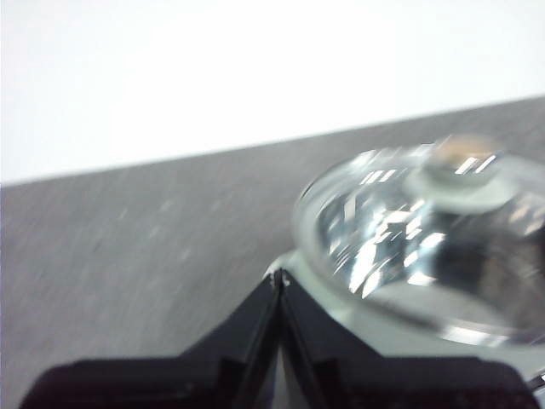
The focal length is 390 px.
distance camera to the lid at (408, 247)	15.6 inches
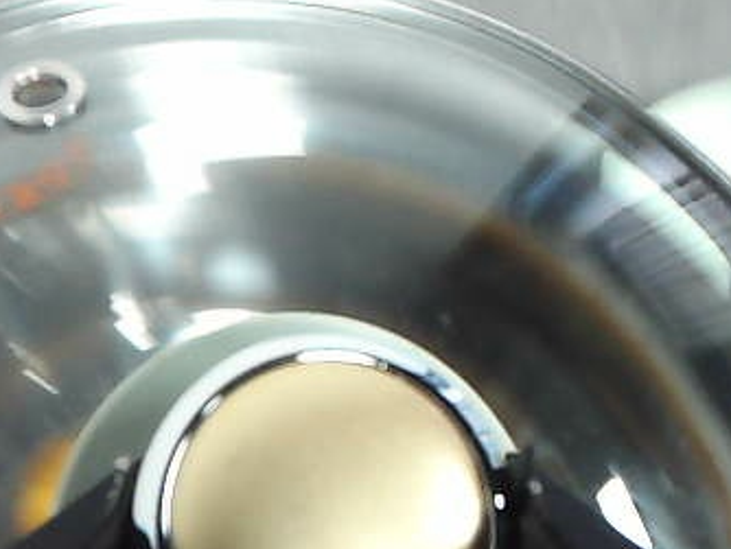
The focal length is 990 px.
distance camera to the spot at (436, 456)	4.5 inches
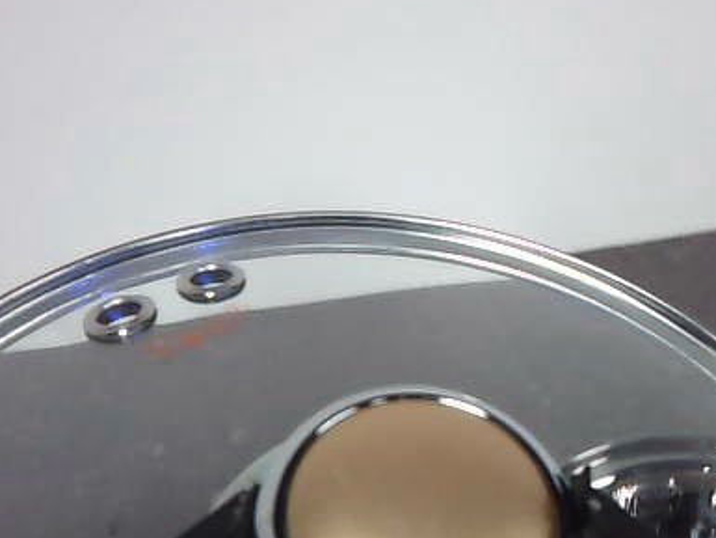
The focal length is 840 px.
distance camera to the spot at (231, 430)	27.5 inches
